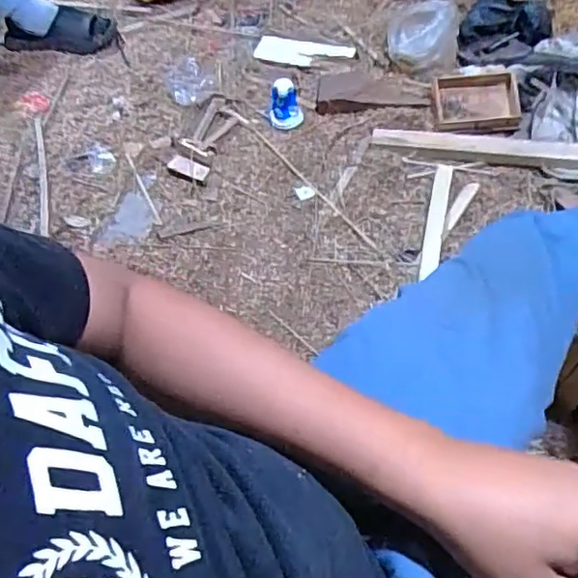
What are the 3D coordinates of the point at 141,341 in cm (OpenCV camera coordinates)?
(-9.4, 3.4, 39.2)

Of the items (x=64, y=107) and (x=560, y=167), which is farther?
(x=64, y=107)

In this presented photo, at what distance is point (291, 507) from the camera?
0.985 ft

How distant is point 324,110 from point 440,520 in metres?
1.071

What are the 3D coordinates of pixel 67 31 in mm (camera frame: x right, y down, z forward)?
(-500, -580, 1385)

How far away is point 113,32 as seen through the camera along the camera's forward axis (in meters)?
1.407

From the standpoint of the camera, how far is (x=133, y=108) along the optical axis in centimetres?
127.7

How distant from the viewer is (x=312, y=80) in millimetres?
1326

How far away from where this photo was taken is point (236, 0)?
150.2 centimetres

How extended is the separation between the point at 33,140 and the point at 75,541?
1165 millimetres

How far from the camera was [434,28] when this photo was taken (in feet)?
4.244

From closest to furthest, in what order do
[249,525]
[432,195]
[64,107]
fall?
1. [249,525]
2. [432,195]
3. [64,107]

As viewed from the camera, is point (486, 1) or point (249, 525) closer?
point (249, 525)

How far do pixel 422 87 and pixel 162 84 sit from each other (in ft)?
1.804

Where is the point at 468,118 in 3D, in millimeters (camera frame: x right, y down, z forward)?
(355, -338, 1218)

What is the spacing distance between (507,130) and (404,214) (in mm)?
285

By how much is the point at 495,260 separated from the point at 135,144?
2.668 ft

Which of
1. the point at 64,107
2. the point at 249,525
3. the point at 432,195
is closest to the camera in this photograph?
the point at 249,525

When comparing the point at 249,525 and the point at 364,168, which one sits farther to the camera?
the point at 364,168

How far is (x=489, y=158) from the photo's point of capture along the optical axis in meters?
1.188

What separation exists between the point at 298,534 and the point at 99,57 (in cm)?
133.4

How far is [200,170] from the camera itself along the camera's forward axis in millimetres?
1161

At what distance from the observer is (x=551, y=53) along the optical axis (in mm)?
1238
